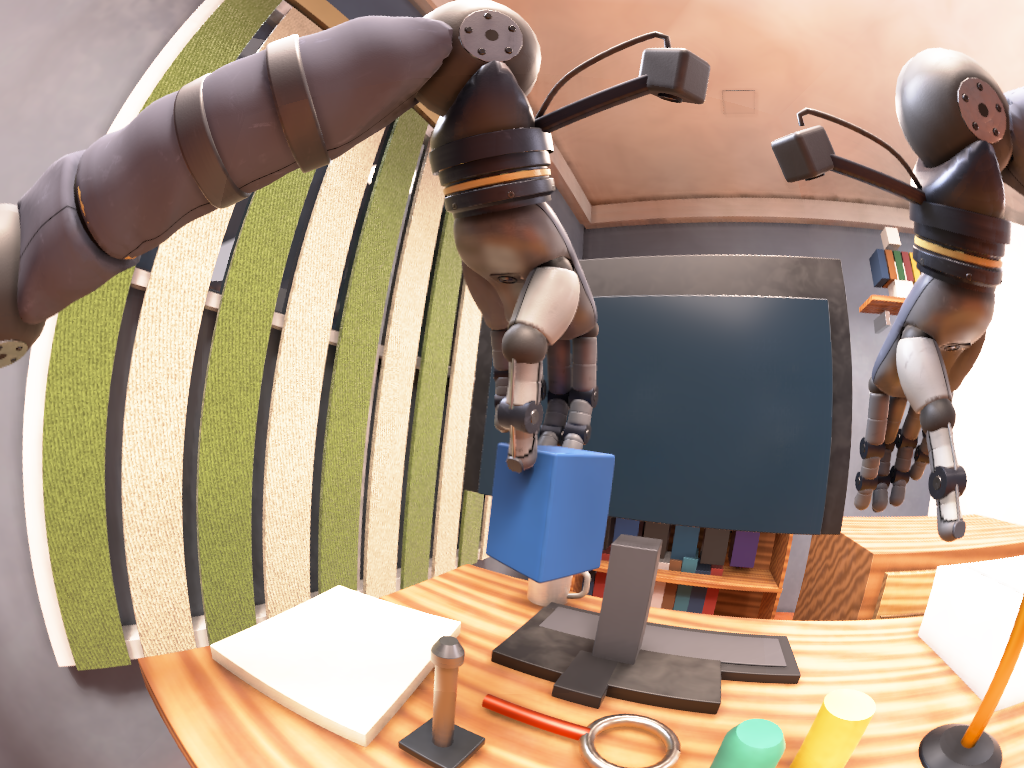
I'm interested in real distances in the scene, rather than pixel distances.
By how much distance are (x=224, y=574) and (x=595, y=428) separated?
80.3 cm

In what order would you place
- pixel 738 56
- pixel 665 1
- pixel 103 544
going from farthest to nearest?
1. pixel 738 56
2. pixel 665 1
3. pixel 103 544

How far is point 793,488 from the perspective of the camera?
371 millimetres

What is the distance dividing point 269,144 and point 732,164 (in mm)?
2700

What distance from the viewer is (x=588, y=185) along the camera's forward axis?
2.54 metres

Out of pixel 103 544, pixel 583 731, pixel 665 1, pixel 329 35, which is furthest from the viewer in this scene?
pixel 665 1

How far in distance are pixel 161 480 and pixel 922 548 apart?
1522 mm

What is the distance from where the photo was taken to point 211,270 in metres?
0.59

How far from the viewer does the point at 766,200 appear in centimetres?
215.9

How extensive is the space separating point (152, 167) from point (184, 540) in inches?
33.58

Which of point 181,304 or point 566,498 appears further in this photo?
point 181,304

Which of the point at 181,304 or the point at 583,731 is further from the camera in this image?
the point at 181,304

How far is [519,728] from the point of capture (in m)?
0.30

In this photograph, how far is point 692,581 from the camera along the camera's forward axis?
58.35 inches

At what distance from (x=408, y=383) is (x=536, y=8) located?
1669mm

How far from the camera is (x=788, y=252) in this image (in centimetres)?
213.2

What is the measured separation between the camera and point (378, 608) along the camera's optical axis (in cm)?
50.6

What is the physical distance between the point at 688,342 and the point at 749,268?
0.439 ft

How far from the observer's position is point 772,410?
398mm

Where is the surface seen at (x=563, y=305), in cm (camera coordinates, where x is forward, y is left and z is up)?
(19.1, -2.5, 3.9)

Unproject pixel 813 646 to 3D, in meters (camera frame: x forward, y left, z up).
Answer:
(0.402, -0.484, -0.421)

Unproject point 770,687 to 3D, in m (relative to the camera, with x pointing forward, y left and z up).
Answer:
(0.329, -0.339, -0.398)

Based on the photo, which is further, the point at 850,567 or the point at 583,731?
the point at 850,567
